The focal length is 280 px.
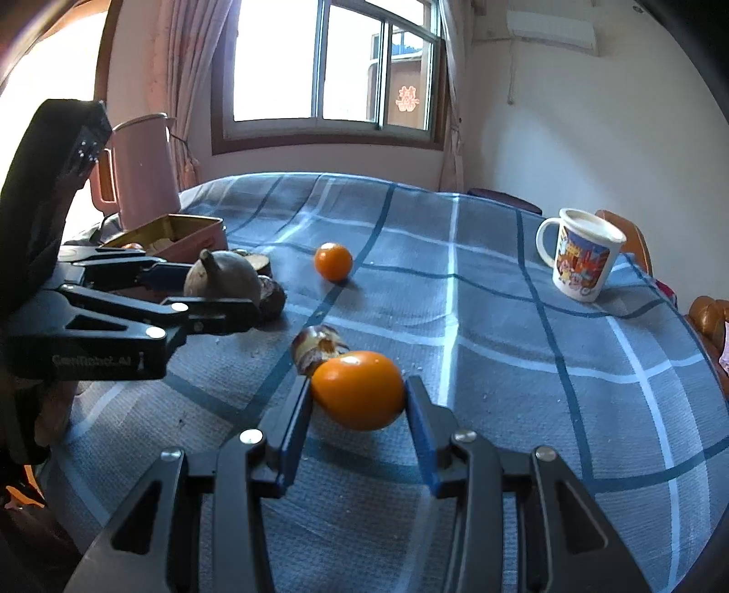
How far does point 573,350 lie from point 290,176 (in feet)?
1.64

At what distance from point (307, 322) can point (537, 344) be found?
19.4cm

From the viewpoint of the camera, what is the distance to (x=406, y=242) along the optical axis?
0.35 meters

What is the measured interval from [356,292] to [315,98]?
1542 millimetres

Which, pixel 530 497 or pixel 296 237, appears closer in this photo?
pixel 530 497

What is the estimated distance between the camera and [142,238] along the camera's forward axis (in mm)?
297

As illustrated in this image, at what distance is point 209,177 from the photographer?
103.1 cm

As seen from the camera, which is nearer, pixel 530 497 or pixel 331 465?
pixel 530 497

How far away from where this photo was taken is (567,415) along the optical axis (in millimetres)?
140

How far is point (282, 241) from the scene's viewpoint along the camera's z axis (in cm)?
32.6

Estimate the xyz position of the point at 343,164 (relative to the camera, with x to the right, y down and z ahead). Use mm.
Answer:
(-73, -882, 1501)

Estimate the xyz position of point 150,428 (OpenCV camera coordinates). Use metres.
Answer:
(-0.121, 0.069, 0.121)

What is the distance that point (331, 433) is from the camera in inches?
5.38

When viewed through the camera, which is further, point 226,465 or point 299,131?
point 299,131

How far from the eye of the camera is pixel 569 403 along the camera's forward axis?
0.15m

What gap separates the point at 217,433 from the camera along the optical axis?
5.06 inches

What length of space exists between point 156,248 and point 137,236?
0.04m

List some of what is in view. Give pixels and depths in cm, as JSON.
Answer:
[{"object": "pink kettle", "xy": [141, 168], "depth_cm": 34.0}, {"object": "orange", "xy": [357, 394], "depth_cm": 10.2}, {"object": "root", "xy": [223, 278], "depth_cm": 13.7}]
